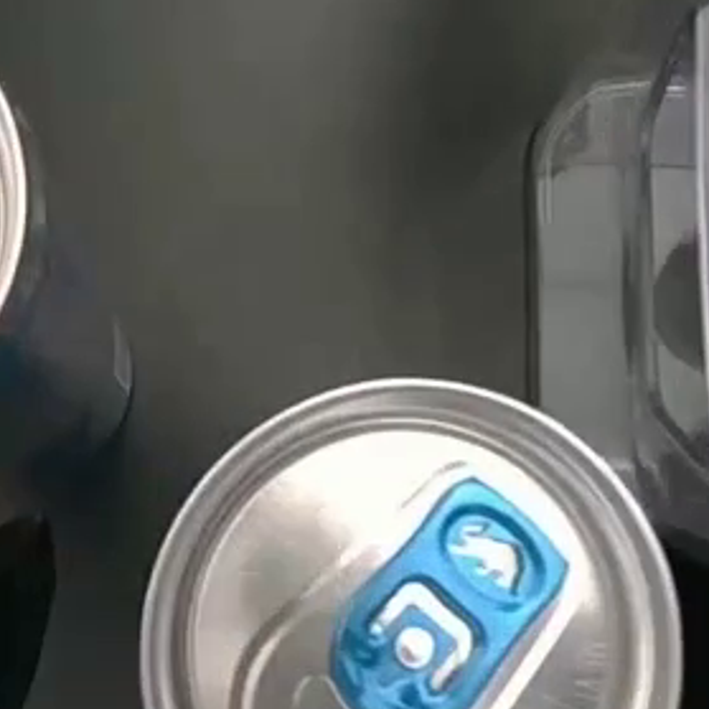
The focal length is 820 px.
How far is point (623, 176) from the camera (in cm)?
23.4
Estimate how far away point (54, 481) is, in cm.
21.4
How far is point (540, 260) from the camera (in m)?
0.230
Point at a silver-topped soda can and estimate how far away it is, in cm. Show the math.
Position in the image: (415, 651)
Endpoints: (146, 616), (677, 616)
Apparent span = 677 - 146 = 531 px
Physical span ~ 5.3 cm
Distance = focal length * physical span / apparent span = 820 * 5.3 / 531 = 8.2 cm
